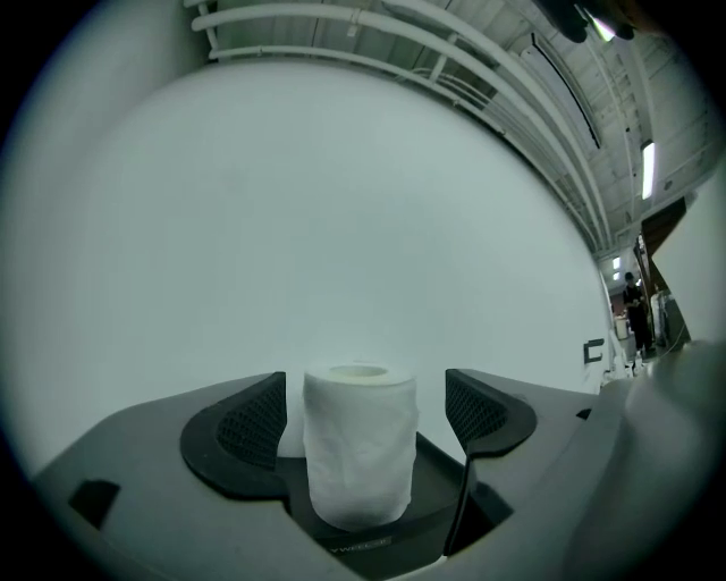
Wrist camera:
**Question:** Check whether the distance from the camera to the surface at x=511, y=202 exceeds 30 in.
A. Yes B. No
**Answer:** B

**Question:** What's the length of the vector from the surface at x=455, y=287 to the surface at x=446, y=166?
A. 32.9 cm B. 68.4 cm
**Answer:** A

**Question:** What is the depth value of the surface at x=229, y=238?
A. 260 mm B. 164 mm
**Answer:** B

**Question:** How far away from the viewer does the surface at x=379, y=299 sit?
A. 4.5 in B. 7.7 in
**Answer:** B

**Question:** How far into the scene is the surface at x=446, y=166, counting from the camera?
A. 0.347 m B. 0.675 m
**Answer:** A

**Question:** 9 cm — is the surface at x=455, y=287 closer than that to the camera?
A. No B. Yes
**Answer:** A

